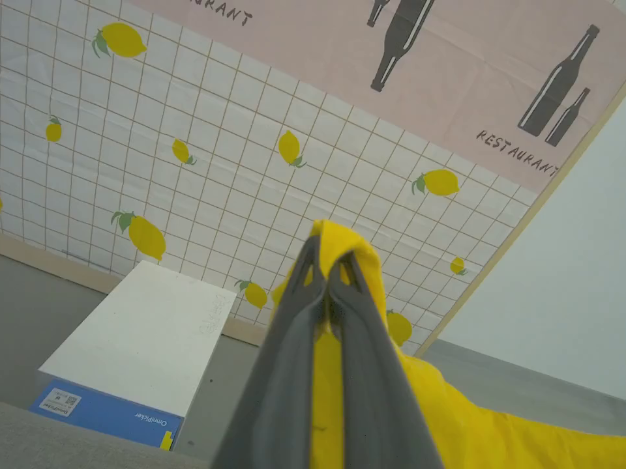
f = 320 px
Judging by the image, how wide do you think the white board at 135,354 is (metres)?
Something like 0.220 m.
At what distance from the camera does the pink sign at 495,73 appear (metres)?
That's 0.508 m.
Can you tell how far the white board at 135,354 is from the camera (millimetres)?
It's 511 mm away.
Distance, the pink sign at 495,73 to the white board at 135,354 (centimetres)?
Somewhere around 74.5 cm.
